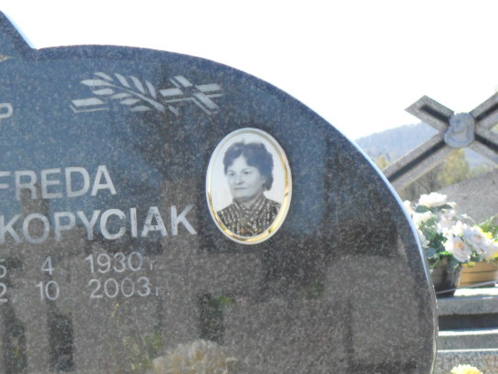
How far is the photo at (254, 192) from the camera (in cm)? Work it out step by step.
Endpoints: (248, 127), (248, 244)
True size ≈ 14.6 cm
Size in the image = 244 − 127 = 117 px
Focal length ≈ 2000 px
Depth = focal length × true size / size in the image = 2000 × 14.6 / 117 = 249.6 cm
